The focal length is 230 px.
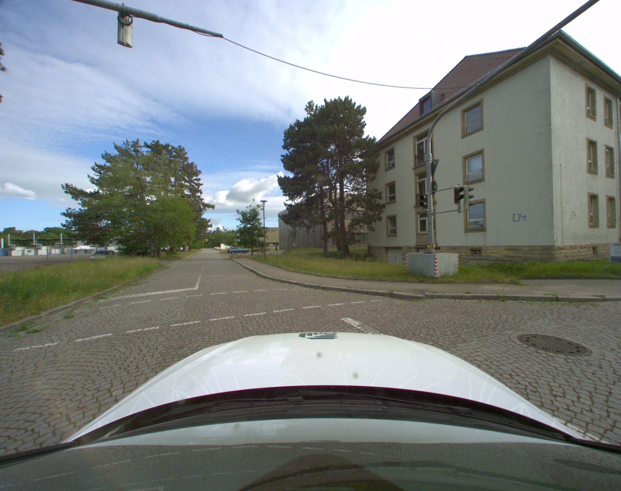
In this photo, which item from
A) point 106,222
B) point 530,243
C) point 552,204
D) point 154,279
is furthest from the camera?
point 106,222

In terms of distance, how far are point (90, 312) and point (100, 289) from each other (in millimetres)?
3166

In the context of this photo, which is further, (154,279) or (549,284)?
(154,279)

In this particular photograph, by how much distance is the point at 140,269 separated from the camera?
14377mm

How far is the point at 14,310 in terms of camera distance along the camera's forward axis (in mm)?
5190

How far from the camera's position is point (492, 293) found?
6.70 m

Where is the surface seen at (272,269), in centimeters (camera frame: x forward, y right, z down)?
(1445, -265, 153)

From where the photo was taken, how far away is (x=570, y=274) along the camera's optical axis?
996cm

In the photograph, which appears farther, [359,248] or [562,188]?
[359,248]

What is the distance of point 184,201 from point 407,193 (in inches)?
1211

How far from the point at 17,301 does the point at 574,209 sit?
24.3 meters

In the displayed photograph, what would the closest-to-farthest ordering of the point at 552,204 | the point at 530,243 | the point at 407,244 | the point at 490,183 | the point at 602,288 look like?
1. the point at 602,288
2. the point at 552,204
3. the point at 530,243
4. the point at 490,183
5. the point at 407,244

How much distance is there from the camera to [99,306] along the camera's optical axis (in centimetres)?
667

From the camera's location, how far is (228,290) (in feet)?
26.9

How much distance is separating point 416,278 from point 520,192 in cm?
1119

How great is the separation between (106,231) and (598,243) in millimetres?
51014

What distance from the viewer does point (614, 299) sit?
6.21 m

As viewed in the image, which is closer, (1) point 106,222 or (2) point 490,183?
(2) point 490,183

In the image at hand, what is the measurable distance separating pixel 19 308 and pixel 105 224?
134 feet

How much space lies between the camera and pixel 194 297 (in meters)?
7.28

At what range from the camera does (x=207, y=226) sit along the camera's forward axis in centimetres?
6603

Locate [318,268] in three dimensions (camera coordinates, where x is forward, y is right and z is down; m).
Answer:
(12.38, 0.19, 1.27)

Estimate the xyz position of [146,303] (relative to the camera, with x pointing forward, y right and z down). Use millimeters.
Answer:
(6668, -4818, 1679)
